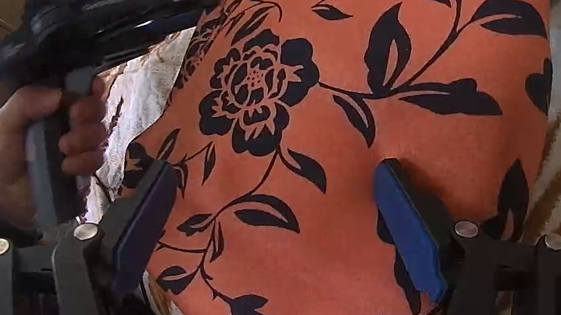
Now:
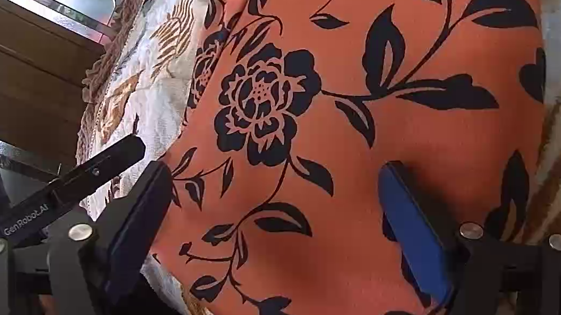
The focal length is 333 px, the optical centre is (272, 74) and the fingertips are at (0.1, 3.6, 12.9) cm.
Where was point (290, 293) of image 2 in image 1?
[267, 292]
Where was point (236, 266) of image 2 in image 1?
[209, 259]
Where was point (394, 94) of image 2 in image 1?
[397, 96]
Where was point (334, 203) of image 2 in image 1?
[326, 200]
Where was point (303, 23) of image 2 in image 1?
[303, 12]
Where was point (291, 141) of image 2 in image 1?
[282, 132]
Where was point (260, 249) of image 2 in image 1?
[238, 242]
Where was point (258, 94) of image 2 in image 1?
[252, 80]
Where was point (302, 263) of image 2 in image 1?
[284, 260]
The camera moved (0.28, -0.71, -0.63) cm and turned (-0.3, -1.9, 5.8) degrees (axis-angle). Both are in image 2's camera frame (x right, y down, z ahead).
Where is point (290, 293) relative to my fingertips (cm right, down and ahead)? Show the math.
Match in image 1: (267, 292)
Lens distortion: large, but it mostly cancels out here
Corrected for the turn = (267, 292) rotated by (0.3, 1.9, -5.8) degrees = (300, 289)
Disparity in x = 300 - 290 = 10 px
Pixels from centre = 300 - 272 = 28 px
Depth = (focal length * move right - pixels from centre * move ahead) / disparity = (333 * 0.28 - 28 * (-0.63)) / 10 = (93.24 - (-17.64)) / 10 = 110.88 / 10 = 11.1 cm
Right of the camera ≈ 0.7 cm
Down from the camera ≈ 8.6 cm
Offset = (right, down, depth) - fingertips = (0.7, 8.6, 11.1) - (0.1, 3.6, 12.9) = (0.6, 5.0, -1.8) cm
Between the fingers? no
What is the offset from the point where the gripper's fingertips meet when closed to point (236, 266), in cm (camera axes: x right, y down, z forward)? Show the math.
Match in image 1: (209, 259)
Lens distortion: too large to triangulate
Estimated depth ≈ 14.8 cm
Right of the camera ≈ -1.8 cm
Down from the camera ≈ 9.7 cm
Offset = (right, down, depth) - fingertips = (-1.8, 9.7, 14.8) - (0.1, 3.6, 12.9) = (-1.9, 6.1, 1.9) cm
Between the fingers? no
